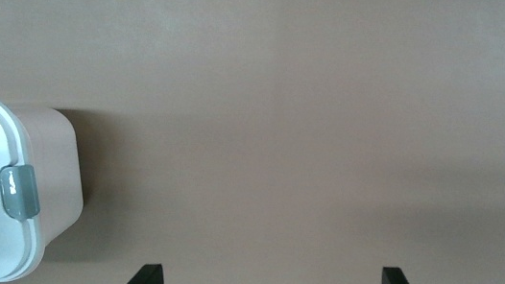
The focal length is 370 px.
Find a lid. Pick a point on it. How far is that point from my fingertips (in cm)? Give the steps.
Where the fingertips would meet: pixel (276, 276), depth: about 16.4 cm
Lid: pixel (17, 246), depth: about 45.1 cm
Ahead = object depth - fingertip depth = 45.1 - 16.4 = 28.7 cm
Right of the fingertips: about -33.7 cm
Down from the fingertips: about 6.9 cm
Total distance = sqrt(ahead^2 + right^2 + down^2) = sqrt(28.7^2 + (-33.7)^2 + 6.9^2) = 44.8 cm
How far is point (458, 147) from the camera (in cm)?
57.2
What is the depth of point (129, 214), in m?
0.609
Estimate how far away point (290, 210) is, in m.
0.598
